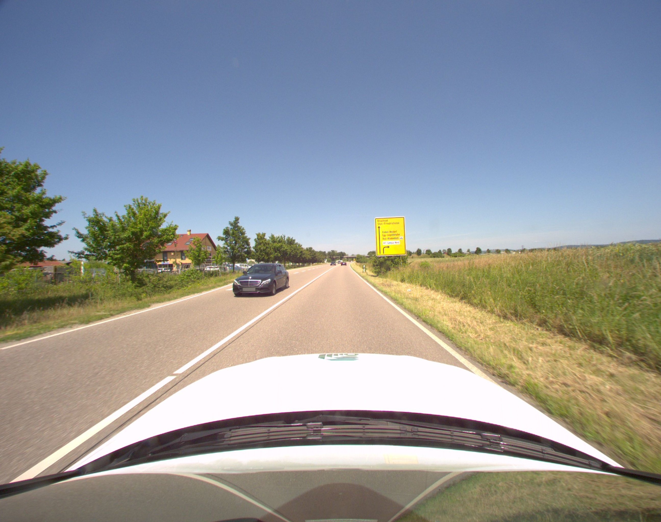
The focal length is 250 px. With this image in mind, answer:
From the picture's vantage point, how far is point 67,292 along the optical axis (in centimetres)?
1903

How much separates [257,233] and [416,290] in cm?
3956

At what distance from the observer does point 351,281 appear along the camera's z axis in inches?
717

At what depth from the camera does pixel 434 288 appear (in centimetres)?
1125

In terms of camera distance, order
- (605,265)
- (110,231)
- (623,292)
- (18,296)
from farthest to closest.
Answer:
(18,296), (110,231), (605,265), (623,292)

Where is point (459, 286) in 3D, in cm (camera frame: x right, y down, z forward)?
(458, 98, 909)

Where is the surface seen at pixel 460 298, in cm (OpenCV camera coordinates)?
(447, 137, 880)

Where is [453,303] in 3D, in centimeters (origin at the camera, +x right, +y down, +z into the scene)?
(386, 142, 810)

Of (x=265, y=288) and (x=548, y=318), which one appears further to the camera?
(x=265, y=288)

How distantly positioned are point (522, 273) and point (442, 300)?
12.3ft

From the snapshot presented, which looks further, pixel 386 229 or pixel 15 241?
pixel 386 229

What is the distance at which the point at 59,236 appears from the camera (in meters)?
12.4

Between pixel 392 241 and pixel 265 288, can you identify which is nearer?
pixel 265 288

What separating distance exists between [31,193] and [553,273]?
847 inches

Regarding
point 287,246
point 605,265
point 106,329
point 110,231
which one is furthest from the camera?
point 287,246

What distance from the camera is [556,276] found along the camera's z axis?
285 inches

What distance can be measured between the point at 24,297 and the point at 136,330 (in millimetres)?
18158

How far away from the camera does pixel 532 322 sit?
5.47 meters

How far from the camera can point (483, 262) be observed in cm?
1262

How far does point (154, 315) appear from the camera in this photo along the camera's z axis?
715cm

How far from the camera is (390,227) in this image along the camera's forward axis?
74.7 ft

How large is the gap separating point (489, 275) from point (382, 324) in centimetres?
707

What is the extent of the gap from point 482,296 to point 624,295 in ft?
9.41
